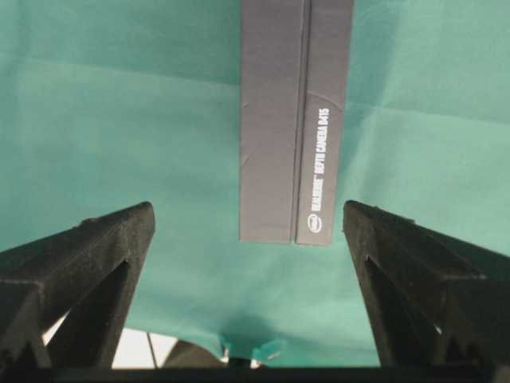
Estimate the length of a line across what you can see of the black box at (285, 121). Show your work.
True size ≈ 5.4 cm
Edge pixels: (241, 121), (343, 123)
Apparent size = √((343 - 241)² + (123 - 121)²) = 102 px
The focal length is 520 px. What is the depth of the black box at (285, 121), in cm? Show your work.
Distance = focal length · true size / apparent size = 520 · 5.4 / 102 = 27.5 cm
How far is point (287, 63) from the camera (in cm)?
25.8
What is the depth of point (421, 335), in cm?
11.9
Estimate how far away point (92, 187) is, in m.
0.40
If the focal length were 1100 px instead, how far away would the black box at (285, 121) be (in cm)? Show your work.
Distance = focal length · true size / apparent size = 1100 · 5.4 / 102 = 58.2 cm
